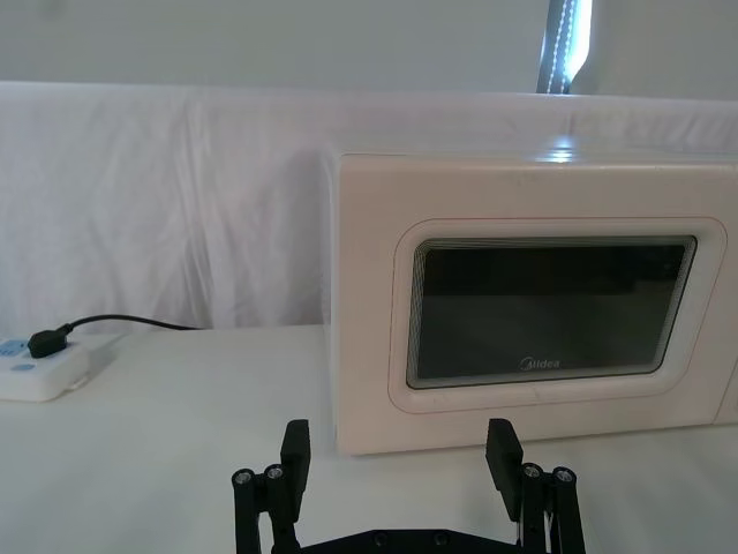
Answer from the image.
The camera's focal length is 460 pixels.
<question>Which is at less depth: the surface at [450, 199] or the surface at [310, 473]?
[A] the surface at [450, 199]
[B] the surface at [310, 473]</question>
<answer>A</answer>
<question>Which is at less depth: the surface at [303, 177] or the surface at [525, 439]?
[A] the surface at [525, 439]
[B] the surface at [303, 177]</question>
<answer>A</answer>
<question>Which is at less depth: the surface at [135, 148] or the surface at [78, 369]?
[A] the surface at [135, 148]
[B] the surface at [78, 369]</question>
<answer>B</answer>
<question>Please determine how far apart the surface at [450, 199] and the surface at [416, 468] are.
[A] 228 mm
[B] 74 mm
[C] 130 mm</question>
<answer>A</answer>
<question>does the surface at [416, 468] sit further than 900 mm away from the lens
[A] No
[B] Yes</question>
<answer>A</answer>
<question>Not the pixel distance, the real one: how far is the surface at [303, 177] from the surface at [135, 148]?
[A] 217 mm
[B] 372 mm
[C] 74 mm
[D] 126 mm</question>
<answer>A</answer>
